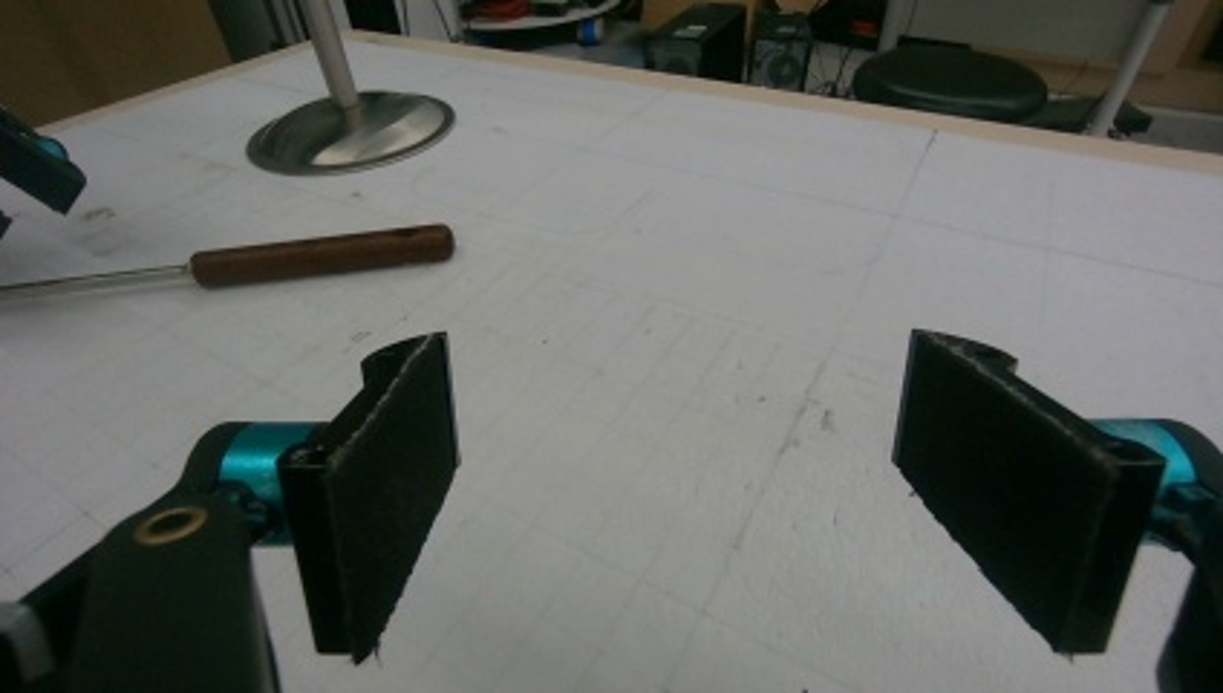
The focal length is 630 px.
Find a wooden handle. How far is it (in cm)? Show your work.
Location: (422, 243)
Endpoints: (192, 271), (450, 241)
Apparent size = √((450 − 192)² + (271 − 241)²) = 260 px
Actual size ≈ 12.3 cm
Distance from the camera = focal length × actual size ÷ apparent size = 630 × 12.3 ÷ 260 = 29.8 cm
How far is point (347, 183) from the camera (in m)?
0.396
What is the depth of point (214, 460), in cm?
7.4
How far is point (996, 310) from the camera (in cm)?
27.3
